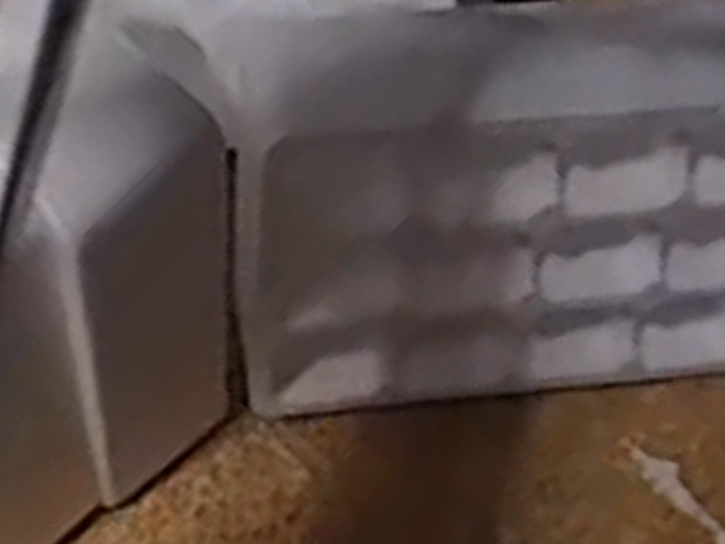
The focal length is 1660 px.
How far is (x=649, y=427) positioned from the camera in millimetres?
792

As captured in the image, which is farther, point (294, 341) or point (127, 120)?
point (294, 341)

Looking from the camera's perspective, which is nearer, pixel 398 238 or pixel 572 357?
pixel 398 238

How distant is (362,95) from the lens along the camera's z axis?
635mm

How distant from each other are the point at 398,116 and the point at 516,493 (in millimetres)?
215

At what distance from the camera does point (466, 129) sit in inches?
25.52

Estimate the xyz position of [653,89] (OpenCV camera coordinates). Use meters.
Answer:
(0.116, -0.073, 0.659)

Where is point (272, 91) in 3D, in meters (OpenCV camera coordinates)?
(-0.035, -0.070, 0.640)

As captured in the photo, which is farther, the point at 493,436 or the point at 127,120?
the point at 493,436

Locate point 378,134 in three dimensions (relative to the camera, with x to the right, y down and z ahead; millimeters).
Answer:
(6, -53, 641)

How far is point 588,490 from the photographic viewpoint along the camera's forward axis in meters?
0.774

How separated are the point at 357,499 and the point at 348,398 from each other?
0.156 feet

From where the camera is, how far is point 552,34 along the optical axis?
660mm

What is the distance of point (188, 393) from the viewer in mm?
749

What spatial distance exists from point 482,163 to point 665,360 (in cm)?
18.2

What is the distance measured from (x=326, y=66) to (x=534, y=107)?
0.272 ft

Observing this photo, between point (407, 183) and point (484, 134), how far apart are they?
0.038m

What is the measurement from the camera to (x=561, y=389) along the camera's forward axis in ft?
2.586

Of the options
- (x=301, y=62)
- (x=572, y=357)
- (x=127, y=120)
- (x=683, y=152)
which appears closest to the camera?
(x=127, y=120)

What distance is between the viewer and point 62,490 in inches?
28.64

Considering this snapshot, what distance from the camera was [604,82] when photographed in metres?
0.655

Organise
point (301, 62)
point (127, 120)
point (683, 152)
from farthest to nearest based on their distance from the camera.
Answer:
point (683, 152)
point (301, 62)
point (127, 120)

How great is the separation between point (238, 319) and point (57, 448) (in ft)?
0.319
